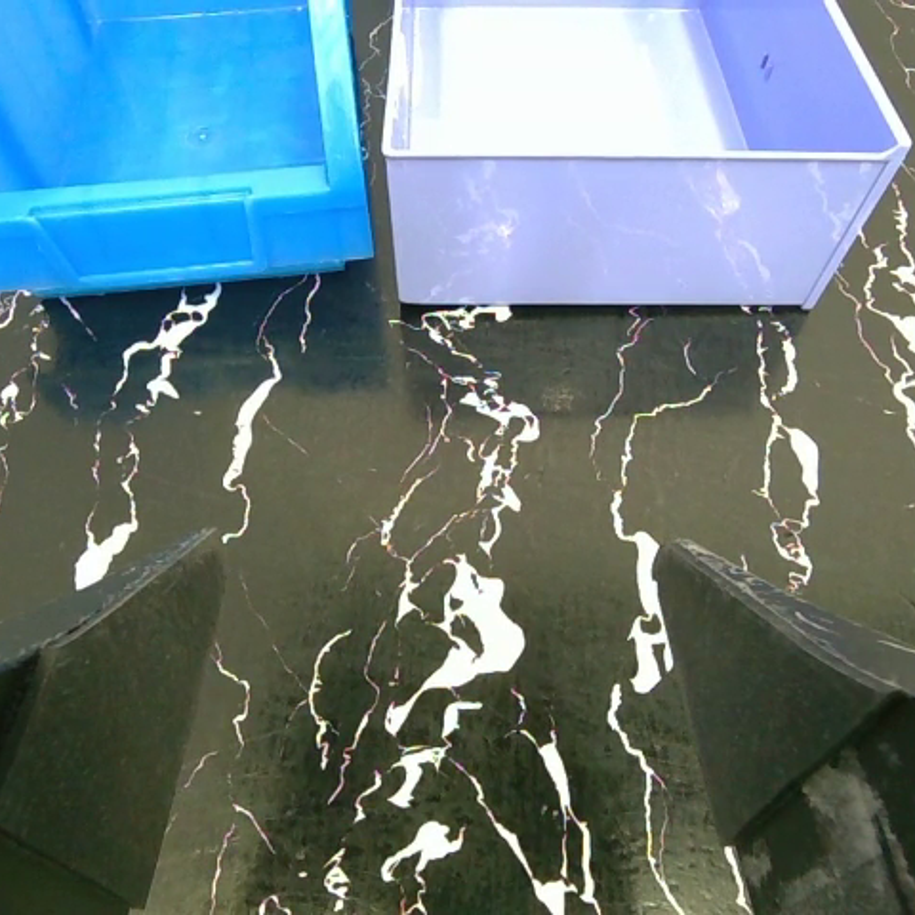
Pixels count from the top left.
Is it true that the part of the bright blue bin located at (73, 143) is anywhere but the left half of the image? No.
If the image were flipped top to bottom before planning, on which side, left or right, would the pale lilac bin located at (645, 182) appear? Right.
